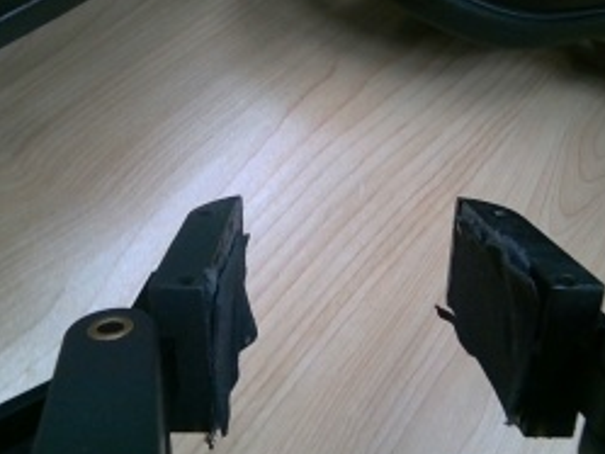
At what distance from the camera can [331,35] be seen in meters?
0.259

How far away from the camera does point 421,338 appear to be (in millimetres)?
205

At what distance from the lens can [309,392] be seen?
0.600ft

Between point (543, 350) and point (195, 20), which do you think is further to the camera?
point (195, 20)

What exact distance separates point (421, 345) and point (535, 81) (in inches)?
6.93

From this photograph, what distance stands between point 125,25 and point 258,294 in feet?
0.424

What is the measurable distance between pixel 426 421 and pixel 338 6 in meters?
0.201

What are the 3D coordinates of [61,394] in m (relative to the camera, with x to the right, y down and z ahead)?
(-0.028, 0.019, 0.060)

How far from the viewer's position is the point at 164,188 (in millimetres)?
198

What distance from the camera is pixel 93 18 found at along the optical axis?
22.0 centimetres

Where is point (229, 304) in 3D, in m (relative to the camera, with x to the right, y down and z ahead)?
(-0.012, 0.013, 0.089)

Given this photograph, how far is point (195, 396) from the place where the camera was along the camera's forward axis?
0.261 feet

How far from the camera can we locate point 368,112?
0.245 metres

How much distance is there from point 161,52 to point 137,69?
14mm

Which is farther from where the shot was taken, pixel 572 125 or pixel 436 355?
pixel 572 125

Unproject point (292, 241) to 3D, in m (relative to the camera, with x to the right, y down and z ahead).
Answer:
(-0.004, 0.006, 0.205)

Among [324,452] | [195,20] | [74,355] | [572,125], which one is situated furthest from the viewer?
[572,125]

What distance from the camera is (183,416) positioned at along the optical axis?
8.0cm

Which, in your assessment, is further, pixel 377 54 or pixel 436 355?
pixel 377 54

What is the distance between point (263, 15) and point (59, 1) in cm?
8.9

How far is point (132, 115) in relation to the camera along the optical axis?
0.678 feet

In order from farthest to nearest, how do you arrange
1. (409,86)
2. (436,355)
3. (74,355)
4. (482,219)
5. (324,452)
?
(409,86), (436,355), (324,452), (482,219), (74,355)

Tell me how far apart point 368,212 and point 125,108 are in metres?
0.106
